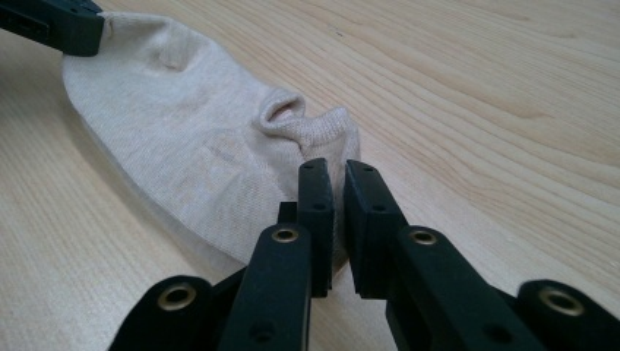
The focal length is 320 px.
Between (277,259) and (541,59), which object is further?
(541,59)

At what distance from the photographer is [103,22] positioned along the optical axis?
14.8 cm

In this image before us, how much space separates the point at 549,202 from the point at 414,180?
6.2 centimetres

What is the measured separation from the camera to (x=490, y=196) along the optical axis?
148 mm

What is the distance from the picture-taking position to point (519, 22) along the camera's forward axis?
0.773 ft

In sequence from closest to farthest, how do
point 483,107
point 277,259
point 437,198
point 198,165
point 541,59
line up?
point 277,259 < point 198,165 < point 437,198 < point 483,107 < point 541,59

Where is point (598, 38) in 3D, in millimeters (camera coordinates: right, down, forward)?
(205, -97, 224)

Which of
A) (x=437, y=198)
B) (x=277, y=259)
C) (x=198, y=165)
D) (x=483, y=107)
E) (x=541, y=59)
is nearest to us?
(x=277, y=259)

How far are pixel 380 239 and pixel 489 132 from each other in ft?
0.43

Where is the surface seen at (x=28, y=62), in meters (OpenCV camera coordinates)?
(-0.181, -0.073, 0.204)

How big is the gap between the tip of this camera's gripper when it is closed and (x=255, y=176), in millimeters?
28

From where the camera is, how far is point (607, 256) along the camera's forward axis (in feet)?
0.43

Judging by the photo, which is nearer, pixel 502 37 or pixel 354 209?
pixel 354 209

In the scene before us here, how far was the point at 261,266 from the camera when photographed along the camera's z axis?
2.40 inches

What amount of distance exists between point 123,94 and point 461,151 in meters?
0.17

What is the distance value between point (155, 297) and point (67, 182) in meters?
0.13

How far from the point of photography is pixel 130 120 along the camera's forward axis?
0.473 ft

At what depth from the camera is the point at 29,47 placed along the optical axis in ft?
0.69

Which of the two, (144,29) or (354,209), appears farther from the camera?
(144,29)

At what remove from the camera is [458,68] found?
0.20 metres

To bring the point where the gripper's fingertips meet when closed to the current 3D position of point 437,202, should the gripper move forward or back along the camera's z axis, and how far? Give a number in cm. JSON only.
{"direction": "forward", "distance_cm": 3.4}

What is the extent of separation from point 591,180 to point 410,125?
0.296ft

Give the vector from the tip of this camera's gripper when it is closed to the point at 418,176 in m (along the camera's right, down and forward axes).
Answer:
(0.045, -0.006, 0.042)

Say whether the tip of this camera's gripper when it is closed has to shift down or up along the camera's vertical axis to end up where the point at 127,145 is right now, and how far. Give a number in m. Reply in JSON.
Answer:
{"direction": "up", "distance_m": 0.019}

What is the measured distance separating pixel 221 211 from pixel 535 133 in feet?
0.56

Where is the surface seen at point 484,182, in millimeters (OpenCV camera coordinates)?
(85, 3, 153)

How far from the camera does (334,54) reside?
211mm
